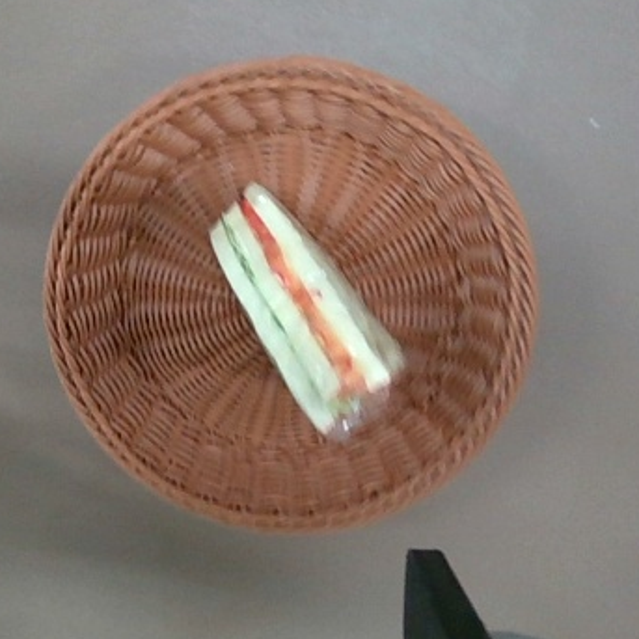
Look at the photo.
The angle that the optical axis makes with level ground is 73 degrees.
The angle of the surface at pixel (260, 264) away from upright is 44 degrees.
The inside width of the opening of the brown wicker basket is 10.7in.
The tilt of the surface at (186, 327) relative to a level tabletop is 4 degrees.
